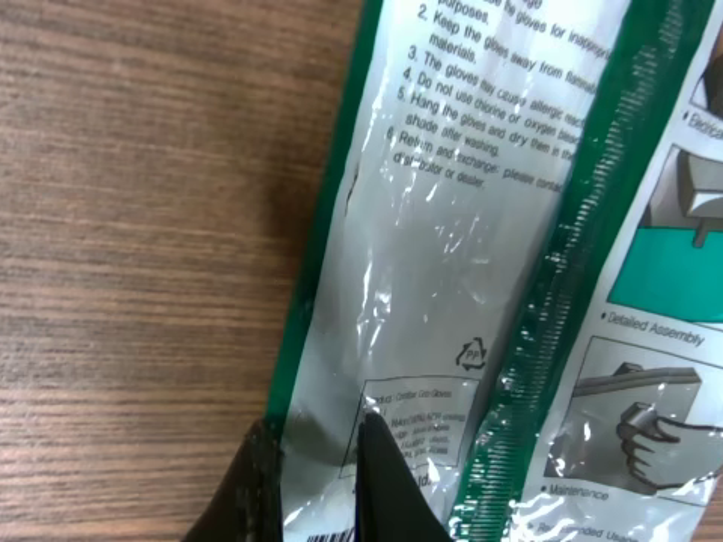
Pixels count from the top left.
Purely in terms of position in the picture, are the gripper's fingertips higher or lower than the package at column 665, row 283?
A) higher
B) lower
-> B) lower
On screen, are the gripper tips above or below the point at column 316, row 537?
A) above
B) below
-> A) above
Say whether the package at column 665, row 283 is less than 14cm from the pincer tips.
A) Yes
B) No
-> A) Yes
